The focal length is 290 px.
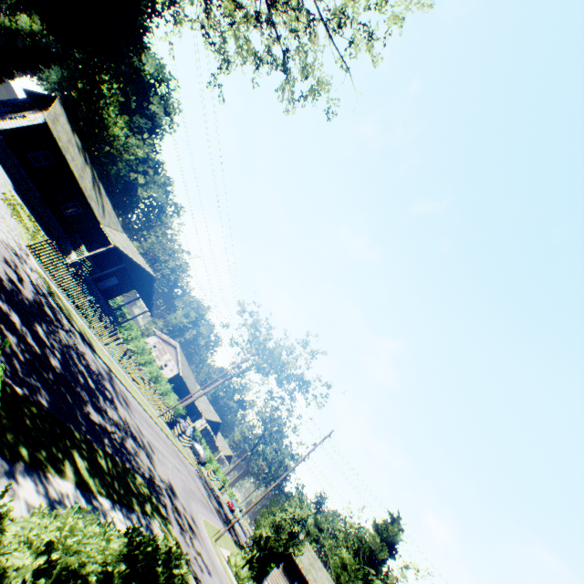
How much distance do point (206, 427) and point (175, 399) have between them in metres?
46.5

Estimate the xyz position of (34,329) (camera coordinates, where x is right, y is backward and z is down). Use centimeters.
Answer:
(-896, -1015, 132)

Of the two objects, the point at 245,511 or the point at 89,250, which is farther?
the point at 89,250

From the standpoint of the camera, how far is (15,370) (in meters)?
7.38

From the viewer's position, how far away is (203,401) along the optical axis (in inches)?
2333

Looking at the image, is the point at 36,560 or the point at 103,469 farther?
the point at 103,469

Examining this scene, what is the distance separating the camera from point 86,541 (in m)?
4.48

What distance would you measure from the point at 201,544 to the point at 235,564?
268 inches

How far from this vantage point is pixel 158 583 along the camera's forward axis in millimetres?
7066

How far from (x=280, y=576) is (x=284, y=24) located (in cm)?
4636

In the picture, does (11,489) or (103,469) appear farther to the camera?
(103,469)

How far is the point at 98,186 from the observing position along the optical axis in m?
32.8

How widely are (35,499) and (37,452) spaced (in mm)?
1188

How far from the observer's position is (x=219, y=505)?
42.0 m

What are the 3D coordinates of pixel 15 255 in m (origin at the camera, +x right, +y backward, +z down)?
(-12.14, -12.80, -1.58)

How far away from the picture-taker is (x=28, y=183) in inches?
1038

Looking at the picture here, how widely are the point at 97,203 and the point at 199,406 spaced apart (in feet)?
132

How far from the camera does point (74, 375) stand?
38.1 ft

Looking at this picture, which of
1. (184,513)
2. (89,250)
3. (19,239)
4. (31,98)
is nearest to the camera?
(19,239)

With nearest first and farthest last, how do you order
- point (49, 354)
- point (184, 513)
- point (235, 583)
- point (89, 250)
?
1. point (49, 354)
2. point (184, 513)
3. point (235, 583)
4. point (89, 250)

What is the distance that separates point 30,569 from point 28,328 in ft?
29.1

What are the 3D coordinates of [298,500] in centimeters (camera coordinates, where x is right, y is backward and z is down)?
(56, -2372, 1694)

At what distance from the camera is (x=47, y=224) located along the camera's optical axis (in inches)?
1239
